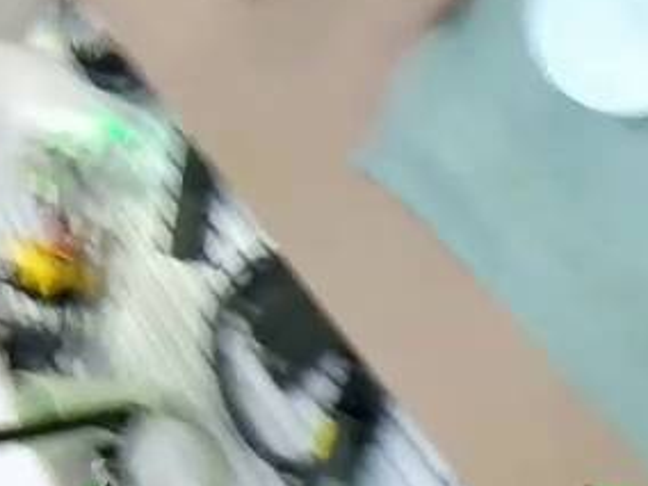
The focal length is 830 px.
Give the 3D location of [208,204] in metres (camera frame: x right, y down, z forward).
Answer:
(-0.127, -0.043, 0.909)

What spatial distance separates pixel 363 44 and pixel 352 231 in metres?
0.14

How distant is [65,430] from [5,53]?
18.10 inches

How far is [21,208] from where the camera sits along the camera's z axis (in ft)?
3.67

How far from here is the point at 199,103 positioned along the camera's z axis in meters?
0.72

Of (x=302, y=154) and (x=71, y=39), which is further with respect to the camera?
(x=71, y=39)

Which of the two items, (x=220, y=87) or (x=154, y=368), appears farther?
(x=154, y=368)

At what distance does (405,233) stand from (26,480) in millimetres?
713

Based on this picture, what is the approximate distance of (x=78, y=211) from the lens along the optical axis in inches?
41.26

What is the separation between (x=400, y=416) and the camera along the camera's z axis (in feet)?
2.49

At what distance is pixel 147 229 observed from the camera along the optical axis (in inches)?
38.19

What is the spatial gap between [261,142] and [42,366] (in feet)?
1.75

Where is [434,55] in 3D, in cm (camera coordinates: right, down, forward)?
(7.6, -13.1, 56.4)

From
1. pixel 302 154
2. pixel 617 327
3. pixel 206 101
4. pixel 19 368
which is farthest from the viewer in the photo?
pixel 19 368

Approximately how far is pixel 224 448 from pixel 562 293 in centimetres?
49.6

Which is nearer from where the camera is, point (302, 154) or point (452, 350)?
point (452, 350)

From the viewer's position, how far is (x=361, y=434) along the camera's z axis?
75.5 centimetres

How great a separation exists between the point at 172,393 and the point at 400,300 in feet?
1.44

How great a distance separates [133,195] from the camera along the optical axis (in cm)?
98.8

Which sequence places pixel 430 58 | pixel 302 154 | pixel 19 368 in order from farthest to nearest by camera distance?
pixel 19 368 → pixel 302 154 → pixel 430 58

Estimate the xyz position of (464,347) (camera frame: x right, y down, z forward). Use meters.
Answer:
(0.097, 0.072, 0.565)

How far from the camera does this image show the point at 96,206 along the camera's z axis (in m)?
1.03

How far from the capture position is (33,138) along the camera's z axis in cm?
97.2
